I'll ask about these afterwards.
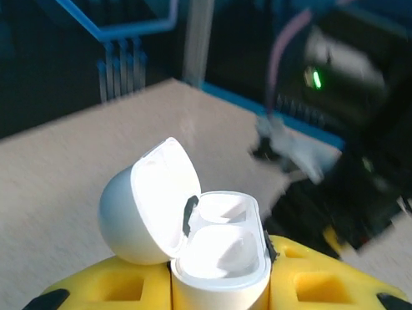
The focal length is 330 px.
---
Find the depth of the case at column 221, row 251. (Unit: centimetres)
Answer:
The camera is 7.5 cm from the case at column 221, row 251.
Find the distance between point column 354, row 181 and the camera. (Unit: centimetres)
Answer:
Somewhere near 23.0 cm.
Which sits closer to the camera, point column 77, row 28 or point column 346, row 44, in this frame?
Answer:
Point column 346, row 44 is closer to the camera.
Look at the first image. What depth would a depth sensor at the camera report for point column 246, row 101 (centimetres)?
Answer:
82.3 cm from the camera.
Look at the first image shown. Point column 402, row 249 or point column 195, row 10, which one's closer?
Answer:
Point column 402, row 249, it seems.
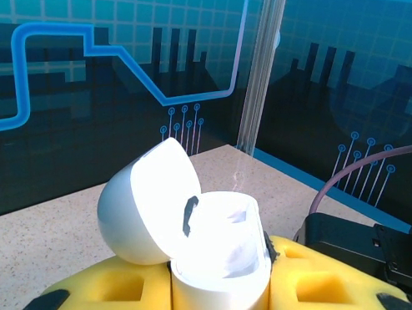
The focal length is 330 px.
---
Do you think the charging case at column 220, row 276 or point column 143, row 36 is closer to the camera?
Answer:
Going with the charging case at column 220, row 276.
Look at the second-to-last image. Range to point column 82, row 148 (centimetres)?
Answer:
Close to 56.0 cm.
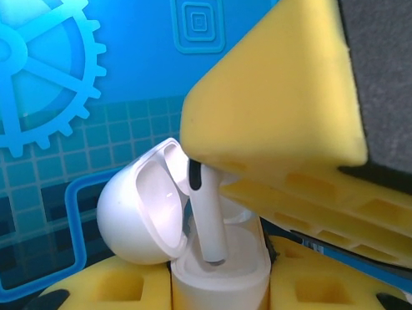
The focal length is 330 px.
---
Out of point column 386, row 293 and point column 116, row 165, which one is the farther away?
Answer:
Point column 116, row 165 is deeper.
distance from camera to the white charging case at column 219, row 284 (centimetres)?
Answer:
It's about 6.2 cm away.
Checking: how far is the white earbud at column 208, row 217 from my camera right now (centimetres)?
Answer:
The white earbud at column 208, row 217 sits about 6.8 cm away.
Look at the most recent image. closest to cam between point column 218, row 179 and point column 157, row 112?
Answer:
Point column 218, row 179 is nearer the lens.
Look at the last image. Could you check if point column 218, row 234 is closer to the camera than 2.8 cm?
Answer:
No.
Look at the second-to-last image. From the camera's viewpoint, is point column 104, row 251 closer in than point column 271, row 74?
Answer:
Yes.
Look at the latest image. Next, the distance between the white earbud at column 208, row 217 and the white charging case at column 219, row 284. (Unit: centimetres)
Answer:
Estimated: 1.3 cm.
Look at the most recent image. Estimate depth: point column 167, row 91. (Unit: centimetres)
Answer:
58.2 cm.
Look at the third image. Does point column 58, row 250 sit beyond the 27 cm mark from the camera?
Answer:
Yes.
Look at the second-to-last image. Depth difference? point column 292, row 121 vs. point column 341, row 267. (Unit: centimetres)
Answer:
74.0 cm behind.
